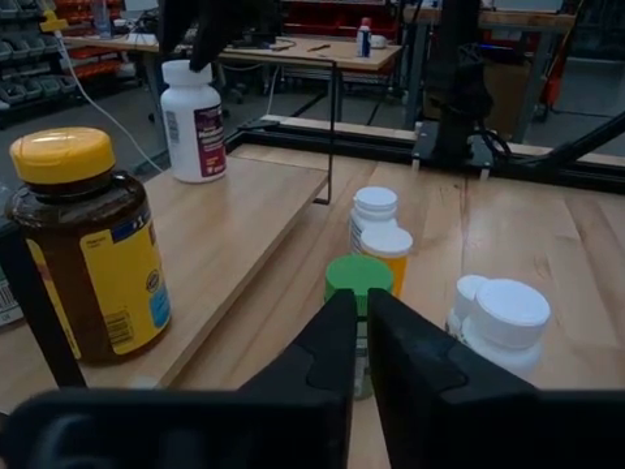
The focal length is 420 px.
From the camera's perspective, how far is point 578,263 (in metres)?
0.455

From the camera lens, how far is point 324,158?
0.710 m

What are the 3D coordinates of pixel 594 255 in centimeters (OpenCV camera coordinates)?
(32.4, 2.5, 46.8)

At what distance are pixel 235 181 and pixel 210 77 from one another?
0.120 meters

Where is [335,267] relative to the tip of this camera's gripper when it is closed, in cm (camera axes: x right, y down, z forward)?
(0.1, 0.2, 16.9)

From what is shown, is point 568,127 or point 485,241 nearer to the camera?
point 485,241

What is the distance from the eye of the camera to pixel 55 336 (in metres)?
0.178

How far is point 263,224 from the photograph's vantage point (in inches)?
16.92

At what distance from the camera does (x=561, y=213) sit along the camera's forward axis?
0.558 metres

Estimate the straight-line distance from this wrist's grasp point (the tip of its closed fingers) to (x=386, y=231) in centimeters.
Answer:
27.1

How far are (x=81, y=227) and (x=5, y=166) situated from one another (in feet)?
9.983

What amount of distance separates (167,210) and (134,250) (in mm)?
212

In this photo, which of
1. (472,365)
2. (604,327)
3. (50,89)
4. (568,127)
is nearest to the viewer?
(472,365)

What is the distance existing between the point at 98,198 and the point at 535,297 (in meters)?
0.261

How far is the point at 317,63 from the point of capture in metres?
1.725

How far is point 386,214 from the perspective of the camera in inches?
15.23

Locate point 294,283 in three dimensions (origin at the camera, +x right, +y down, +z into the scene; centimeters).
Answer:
(-1.7, 4.9, 42.1)

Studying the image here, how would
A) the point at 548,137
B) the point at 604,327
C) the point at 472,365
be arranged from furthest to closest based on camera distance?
the point at 548,137 → the point at 604,327 → the point at 472,365

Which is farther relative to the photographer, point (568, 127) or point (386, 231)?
point (568, 127)

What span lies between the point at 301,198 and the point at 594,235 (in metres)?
0.367

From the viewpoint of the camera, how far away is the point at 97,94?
147.54 inches

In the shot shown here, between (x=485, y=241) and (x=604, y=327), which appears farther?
(x=485, y=241)

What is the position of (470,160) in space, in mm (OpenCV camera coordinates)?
(252, -117, 661)

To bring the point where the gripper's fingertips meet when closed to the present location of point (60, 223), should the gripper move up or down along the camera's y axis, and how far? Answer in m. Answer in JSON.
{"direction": "up", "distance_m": 0.026}

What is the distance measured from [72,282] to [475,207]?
0.491 meters

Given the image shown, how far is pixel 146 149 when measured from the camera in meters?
2.826

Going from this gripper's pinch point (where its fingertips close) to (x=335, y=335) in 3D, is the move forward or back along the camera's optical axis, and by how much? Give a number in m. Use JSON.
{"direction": "back", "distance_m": 0.032}
